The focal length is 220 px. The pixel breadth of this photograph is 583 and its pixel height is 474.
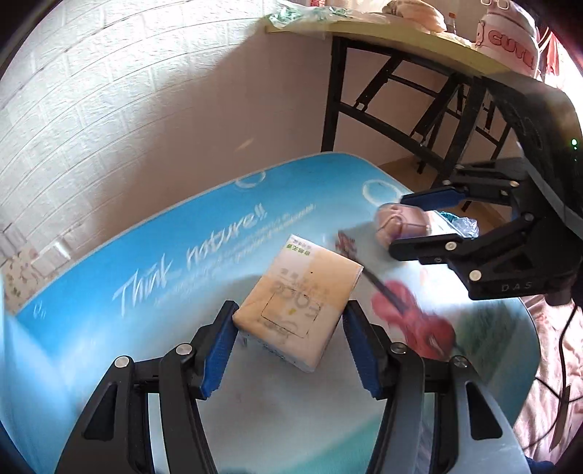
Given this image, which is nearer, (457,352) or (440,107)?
(457,352)

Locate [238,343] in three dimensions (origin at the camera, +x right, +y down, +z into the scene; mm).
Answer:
(-33, 59, 127)

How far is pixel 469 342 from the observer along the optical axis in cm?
11.8

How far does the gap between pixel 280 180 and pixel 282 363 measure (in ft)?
0.58

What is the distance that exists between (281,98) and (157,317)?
2.176ft

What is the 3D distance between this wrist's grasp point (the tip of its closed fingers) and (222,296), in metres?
0.05

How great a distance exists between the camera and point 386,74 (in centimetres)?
42.3

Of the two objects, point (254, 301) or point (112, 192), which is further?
point (112, 192)

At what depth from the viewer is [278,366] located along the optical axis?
0.12 m

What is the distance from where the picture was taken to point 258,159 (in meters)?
0.70

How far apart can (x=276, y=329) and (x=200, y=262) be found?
0.300 ft

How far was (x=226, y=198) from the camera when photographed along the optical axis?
21.1 centimetres

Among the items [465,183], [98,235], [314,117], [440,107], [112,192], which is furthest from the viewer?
[314,117]

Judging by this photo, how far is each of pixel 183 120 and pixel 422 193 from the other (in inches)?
22.45

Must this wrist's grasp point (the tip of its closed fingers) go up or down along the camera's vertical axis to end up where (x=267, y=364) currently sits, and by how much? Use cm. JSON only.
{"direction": "down", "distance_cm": 3.4}

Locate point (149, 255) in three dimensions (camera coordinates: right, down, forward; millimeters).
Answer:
(-122, 7, 167)

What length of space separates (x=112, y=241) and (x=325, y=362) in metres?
0.23

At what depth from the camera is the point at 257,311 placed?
108 mm

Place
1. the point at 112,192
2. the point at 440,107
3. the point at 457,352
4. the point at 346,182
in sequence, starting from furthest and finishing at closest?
the point at 112,192, the point at 440,107, the point at 346,182, the point at 457,352

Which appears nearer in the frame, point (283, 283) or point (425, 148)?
point (283, 283)

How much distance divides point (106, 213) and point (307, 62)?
754mm

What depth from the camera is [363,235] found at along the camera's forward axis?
0.18 metres

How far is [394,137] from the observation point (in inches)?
17.26

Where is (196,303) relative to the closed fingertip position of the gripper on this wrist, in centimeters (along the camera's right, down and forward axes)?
(-6.5, 0.4, 1.2)

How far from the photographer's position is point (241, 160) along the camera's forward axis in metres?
0.66

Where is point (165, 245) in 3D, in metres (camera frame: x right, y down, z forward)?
(-0.110, -0.002, 0.174)

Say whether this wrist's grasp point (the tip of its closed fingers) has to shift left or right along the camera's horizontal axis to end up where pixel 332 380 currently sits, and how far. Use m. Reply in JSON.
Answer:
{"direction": "right", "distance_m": 0.024}
